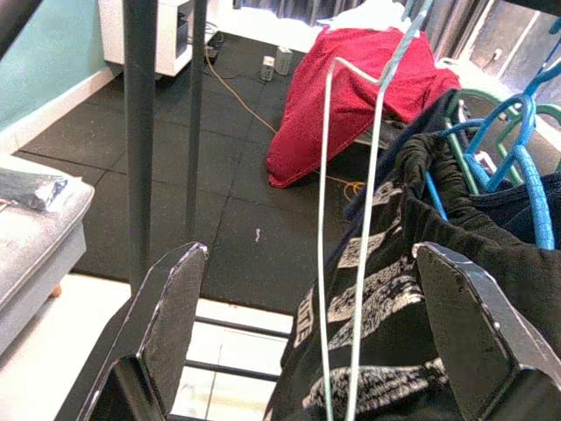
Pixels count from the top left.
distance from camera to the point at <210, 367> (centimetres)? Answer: 86 centimetres
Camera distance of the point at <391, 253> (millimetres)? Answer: 271 millimetres
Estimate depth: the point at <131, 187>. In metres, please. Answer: 0.31 metres
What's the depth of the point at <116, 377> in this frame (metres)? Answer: 0.06 metres
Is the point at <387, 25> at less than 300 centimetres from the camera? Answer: yes
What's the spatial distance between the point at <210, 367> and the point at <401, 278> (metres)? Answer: 0.75 metres
